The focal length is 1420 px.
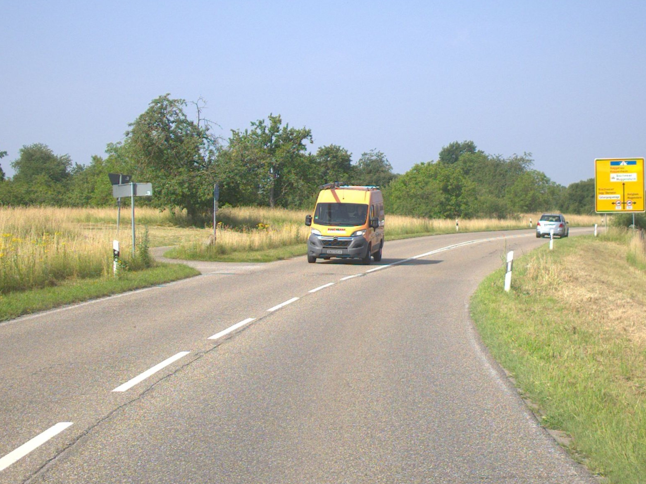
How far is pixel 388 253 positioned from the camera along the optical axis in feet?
164

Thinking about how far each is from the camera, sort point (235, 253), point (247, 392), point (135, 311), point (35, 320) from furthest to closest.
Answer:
point (235, 253)
point (135, 311)
point (35, 320)
point (247, 392)

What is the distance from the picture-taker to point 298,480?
27.6 feet

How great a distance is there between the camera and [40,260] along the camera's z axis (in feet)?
93.3

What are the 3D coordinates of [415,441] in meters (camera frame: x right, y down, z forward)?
(0.66, 1.41, 10.09)

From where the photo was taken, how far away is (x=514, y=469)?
8.90 m

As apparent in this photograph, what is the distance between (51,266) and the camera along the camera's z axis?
96.5 feet

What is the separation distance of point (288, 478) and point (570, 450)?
2.33 meters

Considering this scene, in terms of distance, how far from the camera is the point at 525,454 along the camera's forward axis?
9.58m

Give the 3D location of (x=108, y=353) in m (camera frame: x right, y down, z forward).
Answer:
(-2.49, 1.28, 16.38)

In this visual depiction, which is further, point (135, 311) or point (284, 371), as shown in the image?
point (135, 311)

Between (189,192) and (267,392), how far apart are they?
63757 mm

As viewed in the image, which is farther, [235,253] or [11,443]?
[235,253]

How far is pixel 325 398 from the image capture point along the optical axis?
1236 centimetres

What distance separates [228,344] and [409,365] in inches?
129

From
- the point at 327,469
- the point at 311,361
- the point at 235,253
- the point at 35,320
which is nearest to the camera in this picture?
the point at 327,469

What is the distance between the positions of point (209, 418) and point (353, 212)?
123ft

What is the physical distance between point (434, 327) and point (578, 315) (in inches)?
151

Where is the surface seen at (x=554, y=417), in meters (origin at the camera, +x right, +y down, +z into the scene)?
(1.90, 1.44, 11.68)

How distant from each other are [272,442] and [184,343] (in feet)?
26.8

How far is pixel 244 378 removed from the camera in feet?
46.1

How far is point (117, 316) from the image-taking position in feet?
74.0

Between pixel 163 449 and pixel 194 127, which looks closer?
pixel 163 449
